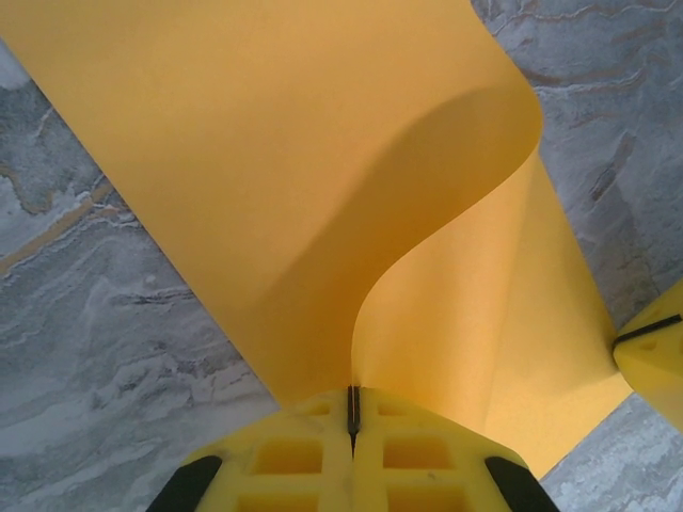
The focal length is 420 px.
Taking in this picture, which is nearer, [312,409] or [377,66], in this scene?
[312,409]

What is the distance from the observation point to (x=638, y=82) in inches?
4.94

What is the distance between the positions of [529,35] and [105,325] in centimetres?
12.7

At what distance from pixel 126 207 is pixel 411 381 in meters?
0.073

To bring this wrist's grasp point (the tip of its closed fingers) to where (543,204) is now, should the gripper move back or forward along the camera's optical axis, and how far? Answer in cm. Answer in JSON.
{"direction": "forward", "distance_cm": 2.6}

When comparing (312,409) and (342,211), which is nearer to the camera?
(312,409)

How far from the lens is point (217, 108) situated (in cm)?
9.0

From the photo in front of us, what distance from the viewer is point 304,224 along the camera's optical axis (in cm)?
9.8

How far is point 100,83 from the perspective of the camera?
0.082 m

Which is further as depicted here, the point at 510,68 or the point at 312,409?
the point at 510,68

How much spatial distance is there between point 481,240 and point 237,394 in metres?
0.067

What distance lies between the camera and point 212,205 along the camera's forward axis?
9.1cm

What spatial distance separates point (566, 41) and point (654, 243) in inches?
2.78

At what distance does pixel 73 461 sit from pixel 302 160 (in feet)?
0.268

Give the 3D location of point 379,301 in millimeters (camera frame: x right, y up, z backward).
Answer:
(7, -10, -93)

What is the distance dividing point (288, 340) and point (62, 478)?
55 millimetres

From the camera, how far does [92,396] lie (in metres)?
0.088

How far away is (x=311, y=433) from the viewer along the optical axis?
0.069 m

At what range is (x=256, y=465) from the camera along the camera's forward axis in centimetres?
6.3

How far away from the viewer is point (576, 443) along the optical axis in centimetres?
13.2

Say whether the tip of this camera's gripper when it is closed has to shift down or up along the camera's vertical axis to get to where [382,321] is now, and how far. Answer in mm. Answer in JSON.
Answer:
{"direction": "up", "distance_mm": 21}

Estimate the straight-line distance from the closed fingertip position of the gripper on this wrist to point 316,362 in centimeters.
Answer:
1.6

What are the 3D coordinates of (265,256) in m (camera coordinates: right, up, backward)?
(-0.019, 0.000, -0.096)

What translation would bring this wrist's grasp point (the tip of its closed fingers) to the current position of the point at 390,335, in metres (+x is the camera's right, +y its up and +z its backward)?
(0.008, 0.017, 0.000)

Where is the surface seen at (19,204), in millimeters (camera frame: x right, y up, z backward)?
(-63, 10, -80)
